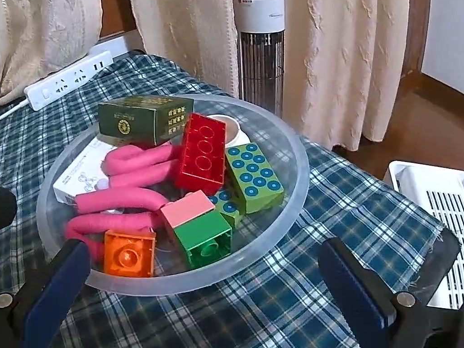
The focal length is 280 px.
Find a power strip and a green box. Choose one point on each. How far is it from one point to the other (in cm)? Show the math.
Power strip: at (49, 89), depth ≈ 43.8 cm
Green box: at (205, 238), depth ≈ 16.1 cm
Offset across the image ≈ 33.2 cm
Depth offset = 43.8 - 16.1 = 27.7 cm
Straight-line distance = sqrt(offset across the image^2 + depth offset^2) = sqrt(33.2^2 + 27.7^2) = 43.2 cm
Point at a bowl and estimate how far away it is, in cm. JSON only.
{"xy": [168, 277], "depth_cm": 14.0}
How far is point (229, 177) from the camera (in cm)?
22.2
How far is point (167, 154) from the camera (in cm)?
23.1
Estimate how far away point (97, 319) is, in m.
0.153
